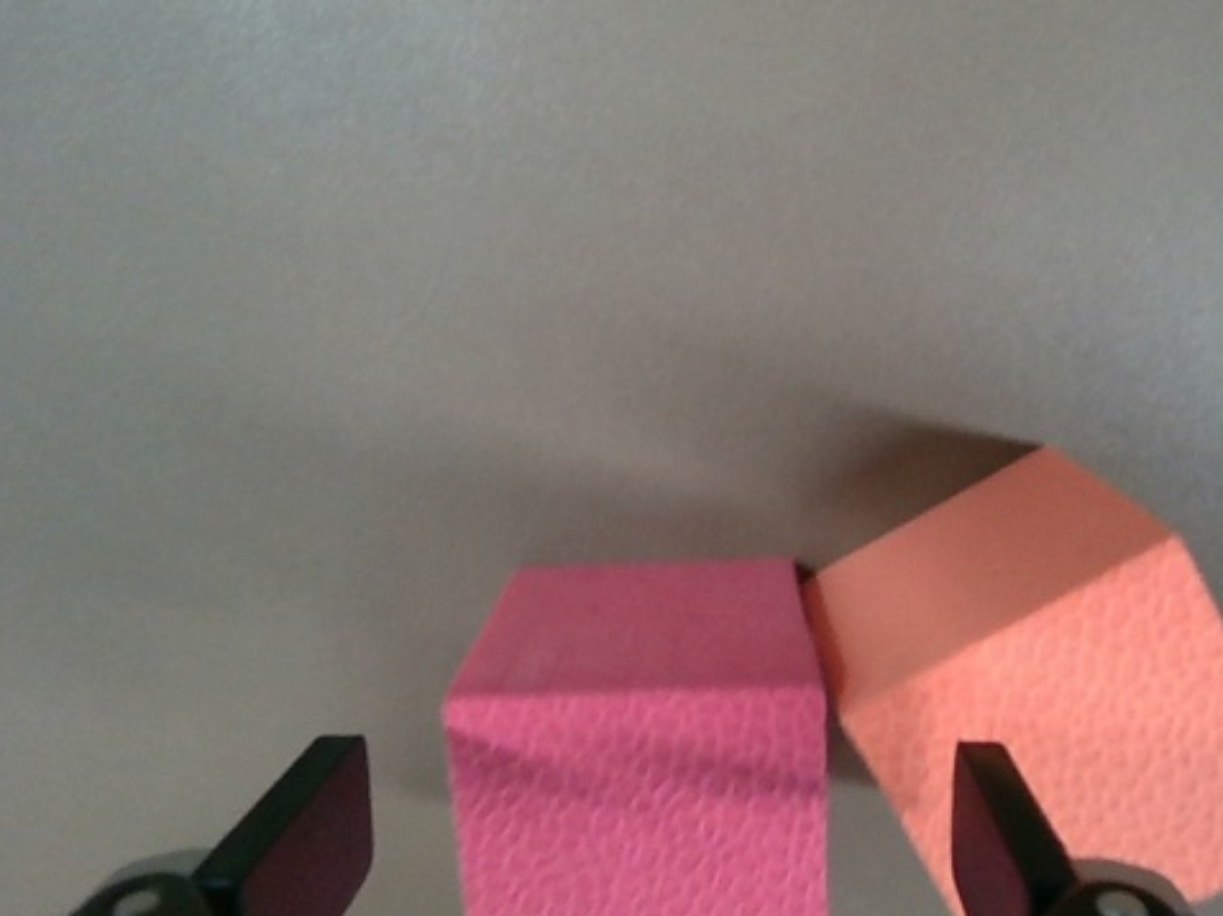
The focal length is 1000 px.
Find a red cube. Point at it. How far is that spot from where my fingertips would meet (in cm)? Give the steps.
Where the fingertips would meet: pixel (659, 795), depth ≈ 16.4 cm
Red cube: pixel (638, 822), depth ≈ 15.7 cm
Forward = object depth - fingertip depth = 15.7 - 16.4 = -0.7 cm
Right of the fingertips ≈ -0.3 cm
Down from the fingertips ≈ 0.2 cm
Total distance = √(forward² + right² + down²) = √((-0.7)² + (-0.3)² + 0.2²) = 0.8 cm
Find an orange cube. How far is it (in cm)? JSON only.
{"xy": [1073, 679], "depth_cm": 15.3}
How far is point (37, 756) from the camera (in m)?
0.222
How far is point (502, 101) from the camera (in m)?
0.195
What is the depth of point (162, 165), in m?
0.197
